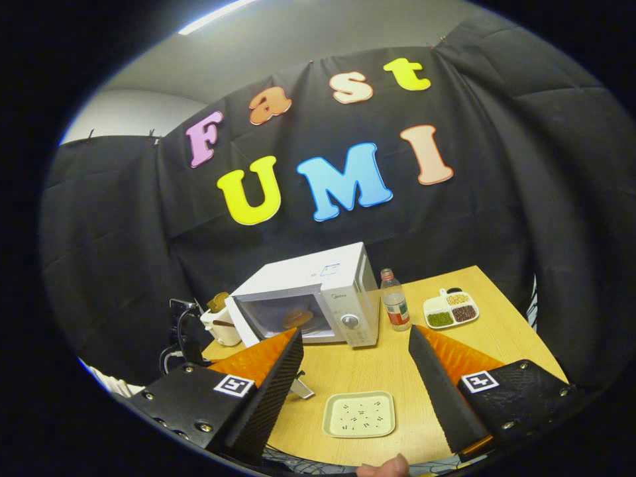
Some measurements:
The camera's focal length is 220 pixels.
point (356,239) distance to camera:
32.9 in
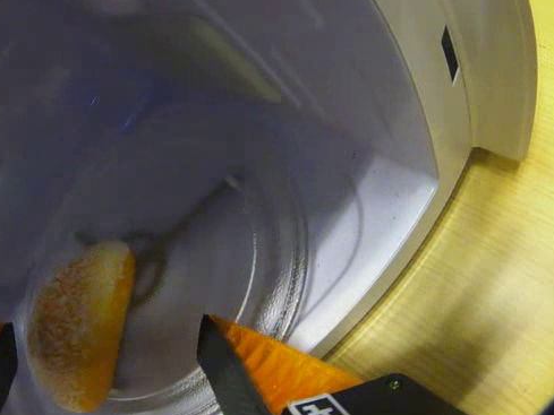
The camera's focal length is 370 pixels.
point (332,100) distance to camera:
6.0 in
